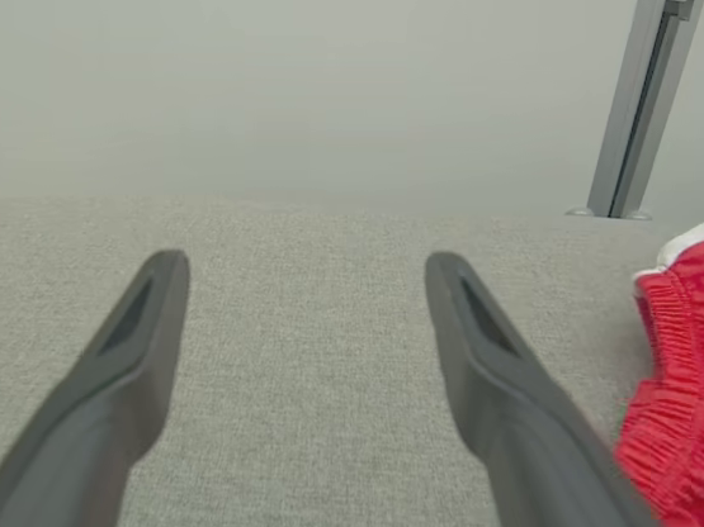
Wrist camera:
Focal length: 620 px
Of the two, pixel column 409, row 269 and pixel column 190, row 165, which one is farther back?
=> Pixel column 190, row 165.
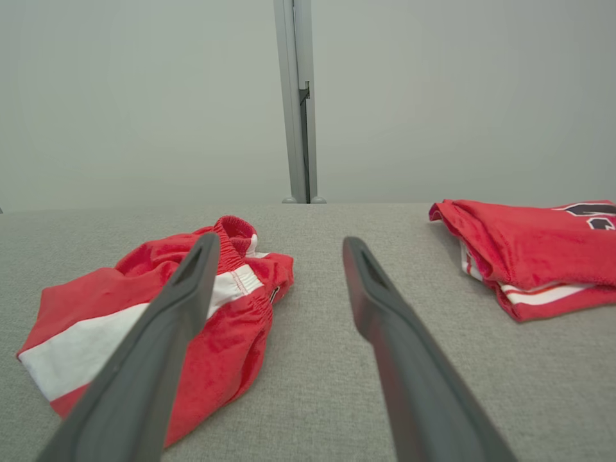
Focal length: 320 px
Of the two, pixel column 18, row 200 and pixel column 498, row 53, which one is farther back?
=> Pixel column 18, row 200.
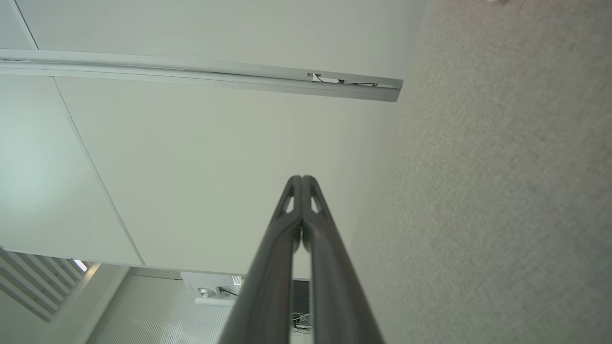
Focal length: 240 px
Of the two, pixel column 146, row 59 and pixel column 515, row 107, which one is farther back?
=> Pixel column 146, row 59.
